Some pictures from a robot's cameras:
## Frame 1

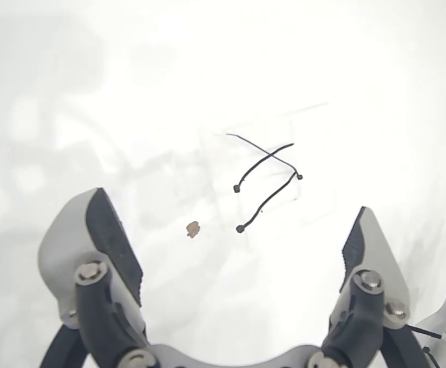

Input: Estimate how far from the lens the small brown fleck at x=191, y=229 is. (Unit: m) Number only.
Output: 0.213
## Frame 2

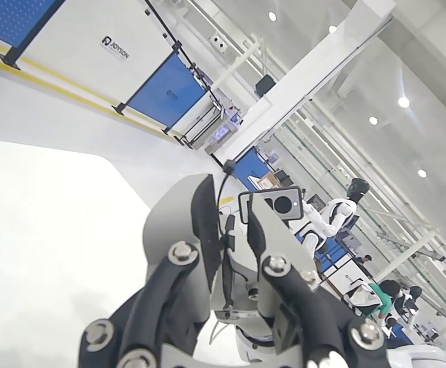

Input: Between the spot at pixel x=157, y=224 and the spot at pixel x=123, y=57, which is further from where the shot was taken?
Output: spot at pixel x=123, y=57
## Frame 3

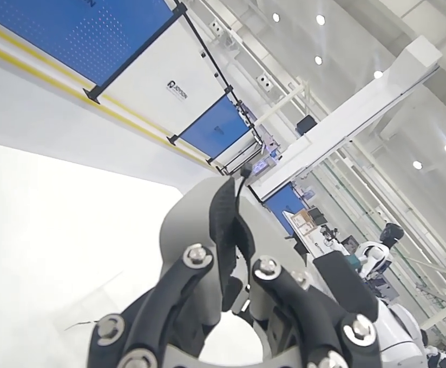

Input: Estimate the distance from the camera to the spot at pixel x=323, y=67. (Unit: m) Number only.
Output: 5.224
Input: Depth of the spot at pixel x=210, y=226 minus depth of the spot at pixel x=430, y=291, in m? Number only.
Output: -4.968
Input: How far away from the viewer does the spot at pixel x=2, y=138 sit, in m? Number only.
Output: 1.463
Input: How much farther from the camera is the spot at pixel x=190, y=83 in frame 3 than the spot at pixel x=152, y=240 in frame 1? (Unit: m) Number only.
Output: 3.029
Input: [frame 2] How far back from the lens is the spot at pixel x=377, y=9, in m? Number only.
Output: 2.968
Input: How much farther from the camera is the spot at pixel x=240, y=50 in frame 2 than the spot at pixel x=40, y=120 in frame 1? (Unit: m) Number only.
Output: 5.358
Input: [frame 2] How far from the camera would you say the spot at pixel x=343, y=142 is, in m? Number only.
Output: 5.713
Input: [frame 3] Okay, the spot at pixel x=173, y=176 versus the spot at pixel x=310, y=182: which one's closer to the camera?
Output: spot at pixel x=173, y=176
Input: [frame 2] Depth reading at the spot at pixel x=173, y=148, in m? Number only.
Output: 4.629
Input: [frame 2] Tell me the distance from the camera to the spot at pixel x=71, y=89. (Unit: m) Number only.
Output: 2.715
